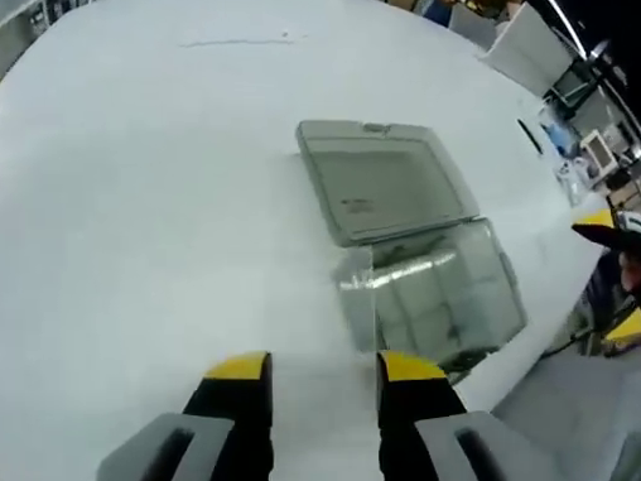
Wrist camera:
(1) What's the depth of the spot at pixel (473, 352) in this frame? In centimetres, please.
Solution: Maybe 19 cm.
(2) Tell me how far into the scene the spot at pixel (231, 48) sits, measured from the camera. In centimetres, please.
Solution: The depth is 31 cm.
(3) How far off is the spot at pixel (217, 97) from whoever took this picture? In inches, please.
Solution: It's roughly 10 in from the lens.
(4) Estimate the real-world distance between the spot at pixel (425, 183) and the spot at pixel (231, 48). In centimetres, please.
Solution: It's about 34 cm.
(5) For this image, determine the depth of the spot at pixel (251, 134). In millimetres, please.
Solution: Its depth is about 248 mm.
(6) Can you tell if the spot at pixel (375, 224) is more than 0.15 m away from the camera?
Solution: yes
